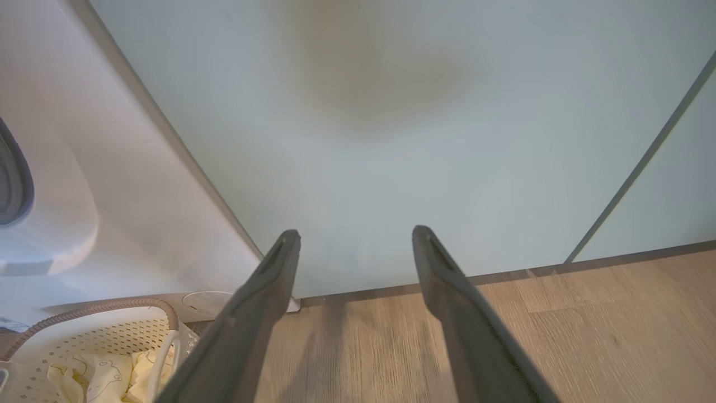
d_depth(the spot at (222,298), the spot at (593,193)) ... 4 inches
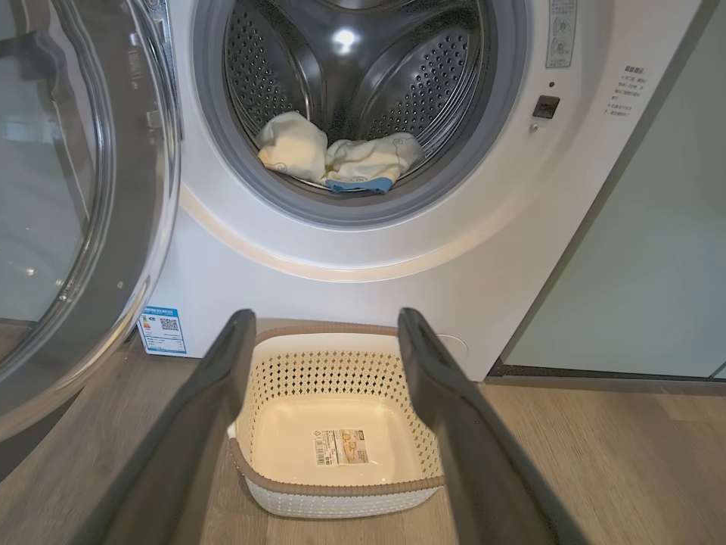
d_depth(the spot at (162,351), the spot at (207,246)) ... 5 inches
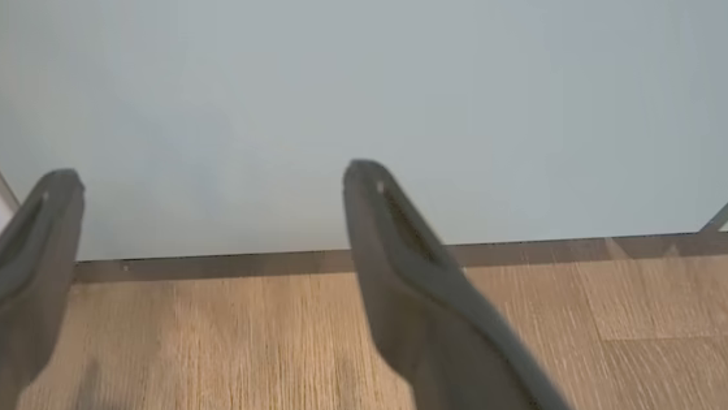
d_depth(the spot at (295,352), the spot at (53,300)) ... 15 inches
